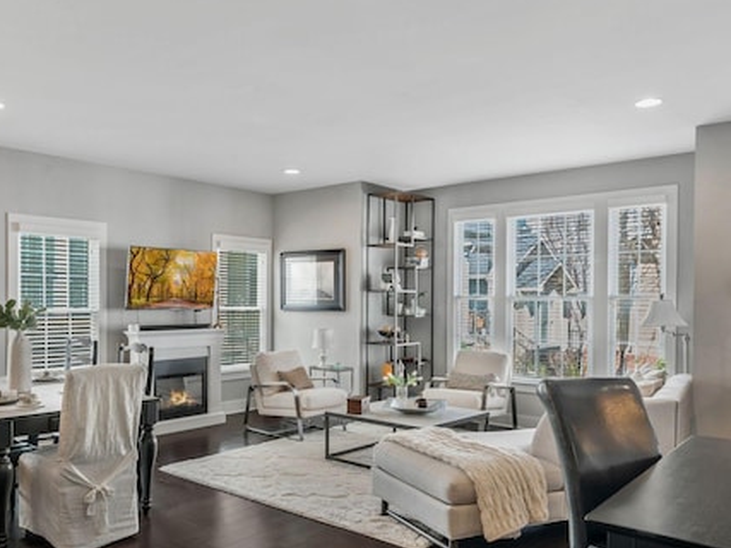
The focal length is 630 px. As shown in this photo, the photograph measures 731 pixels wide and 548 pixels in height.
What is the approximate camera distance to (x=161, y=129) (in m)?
4.99

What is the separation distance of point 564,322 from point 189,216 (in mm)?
4256

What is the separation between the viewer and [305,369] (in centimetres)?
689

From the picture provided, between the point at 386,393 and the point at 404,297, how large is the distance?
121cm

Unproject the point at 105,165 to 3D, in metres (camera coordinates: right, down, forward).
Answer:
(-2.63, -1.10, 6.23)

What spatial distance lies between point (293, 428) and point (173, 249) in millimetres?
2336

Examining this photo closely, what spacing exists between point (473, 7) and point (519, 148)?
116 inches

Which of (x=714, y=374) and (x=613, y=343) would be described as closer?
(x=714, y=374)

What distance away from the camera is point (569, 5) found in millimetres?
3101

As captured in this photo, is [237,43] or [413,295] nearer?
[237,43]

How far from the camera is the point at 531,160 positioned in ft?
21.0

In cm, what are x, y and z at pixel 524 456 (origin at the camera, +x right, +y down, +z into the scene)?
(88, 102, 358)

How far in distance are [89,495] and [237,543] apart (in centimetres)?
86

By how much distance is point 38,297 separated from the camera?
5.65 metres

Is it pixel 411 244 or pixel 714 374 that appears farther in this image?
pixel 411 244

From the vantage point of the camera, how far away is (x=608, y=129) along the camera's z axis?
532 centimetres

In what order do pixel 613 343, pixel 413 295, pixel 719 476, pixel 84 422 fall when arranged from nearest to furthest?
pixel 719 476, pixel 84 422, pixel 613 343, pixel 413 295

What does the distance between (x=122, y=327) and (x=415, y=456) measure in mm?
3920

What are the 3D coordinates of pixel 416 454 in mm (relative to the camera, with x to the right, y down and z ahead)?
(295, 1056, 3696)

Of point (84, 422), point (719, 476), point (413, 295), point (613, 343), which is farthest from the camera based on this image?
point (413, 295)

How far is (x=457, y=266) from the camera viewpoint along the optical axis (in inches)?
302

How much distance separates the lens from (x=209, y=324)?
723 centimetres

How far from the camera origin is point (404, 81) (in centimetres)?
406
